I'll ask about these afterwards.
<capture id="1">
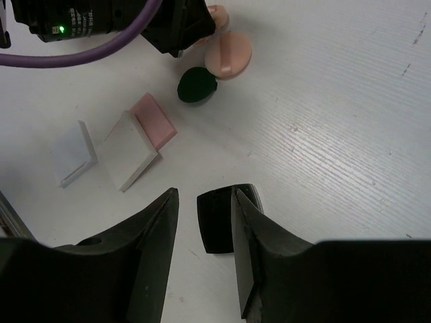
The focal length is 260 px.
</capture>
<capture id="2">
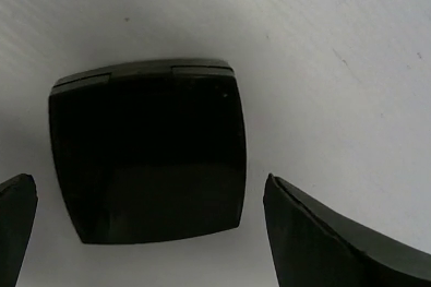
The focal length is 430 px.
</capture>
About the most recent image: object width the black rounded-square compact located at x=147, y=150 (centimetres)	7
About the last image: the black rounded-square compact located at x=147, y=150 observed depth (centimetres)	15
